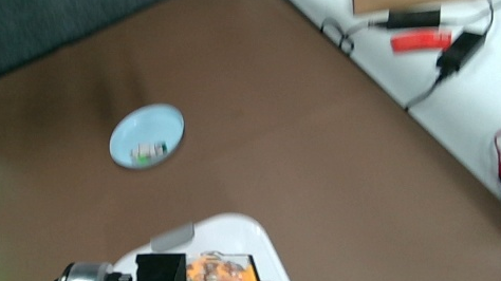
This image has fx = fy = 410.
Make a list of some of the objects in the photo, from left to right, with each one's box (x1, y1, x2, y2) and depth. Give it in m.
light blue bowl: [110, 104, 184, 169], 0.952 m
black power adapter: [383, 10, 441, 30], 0.966 m
red plastic object: [391, 30, 452, 53], 0.908 m
black power adapter: [437, 32, 485, 81], 0.824 m

